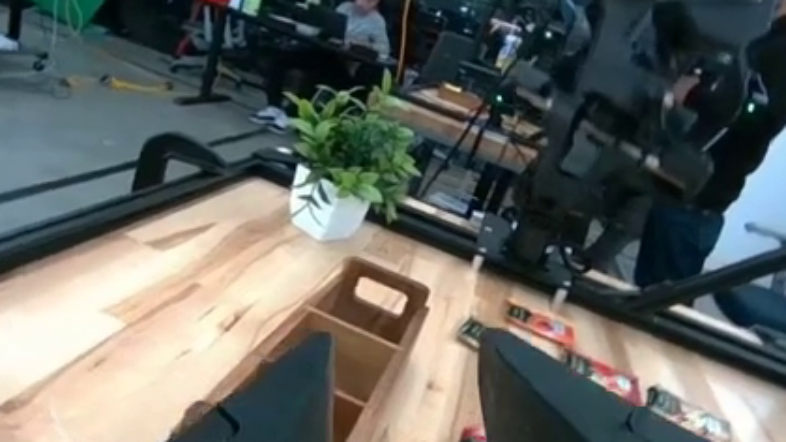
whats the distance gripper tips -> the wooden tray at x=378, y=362 296mm.
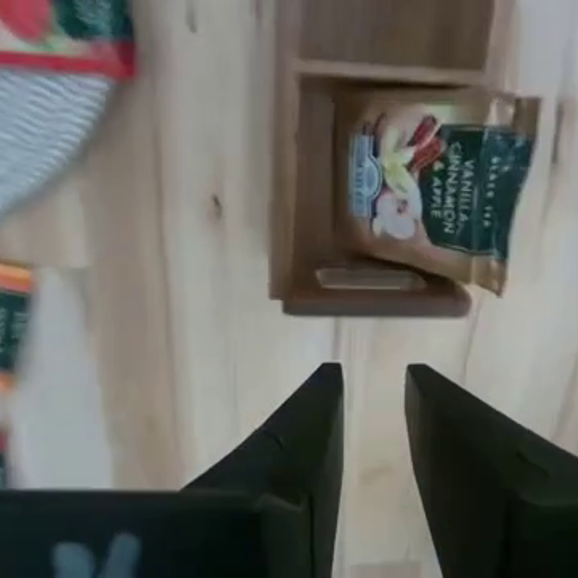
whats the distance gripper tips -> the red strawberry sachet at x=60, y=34 174mm.
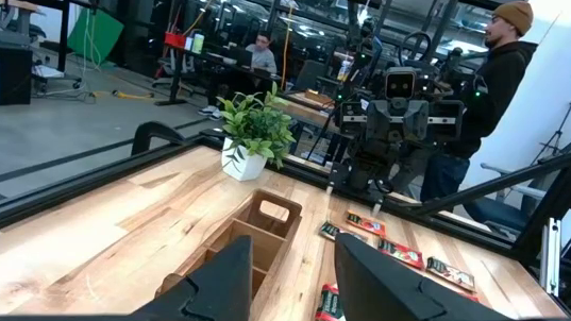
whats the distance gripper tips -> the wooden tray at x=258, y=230 291mm.
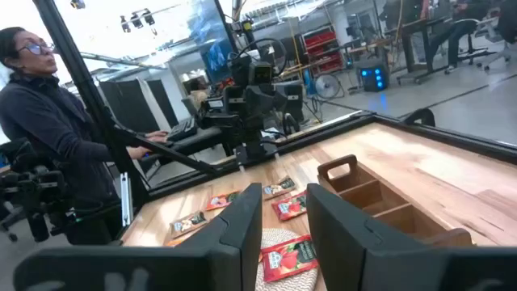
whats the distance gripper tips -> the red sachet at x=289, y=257 271mm.
